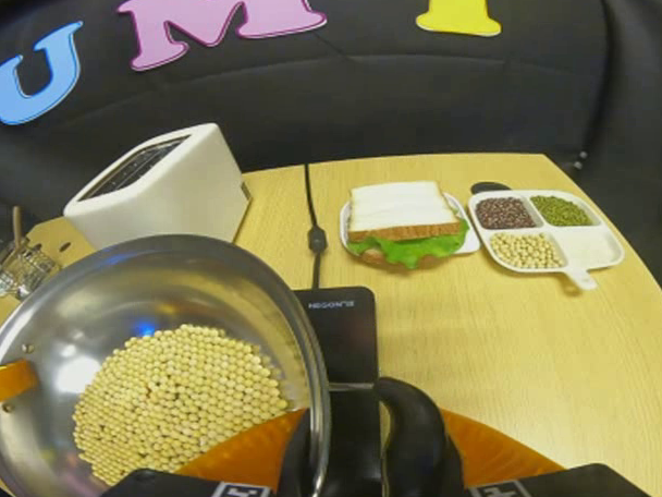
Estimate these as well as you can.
Q: What depth does the camera see point (335, 354) at in centimetres? Answer in JSON.
A: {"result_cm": 19.9}
Q: For this image, is point (614, 335) less than 42 cm away from the camera? Answer in JSON.
A: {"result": true}
Q: Which lies at the greater depth: point (526, 421) or point (171, 445)? Answer in JSON.
A: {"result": "point (526, 421)"}
Q: For the log: distance between point (335, 354) and point (551, 313) in centimetres? Answer in JSON.
A: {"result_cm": 18.7}
Q: What's the difference between how far point (217, 225) is and how far point (551, 313) is from the camera in centimetres? Answer in JSON.
A: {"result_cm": 11.6}
Q: What's the range from the camera to point (497, 470) in centimetres? Answer in JSON.
A: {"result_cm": 6.3}
Q: How long would a straight line from point (497, 470) to point (526, 421) be in centimetres? Answer in JSON.
A: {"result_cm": 14.5}
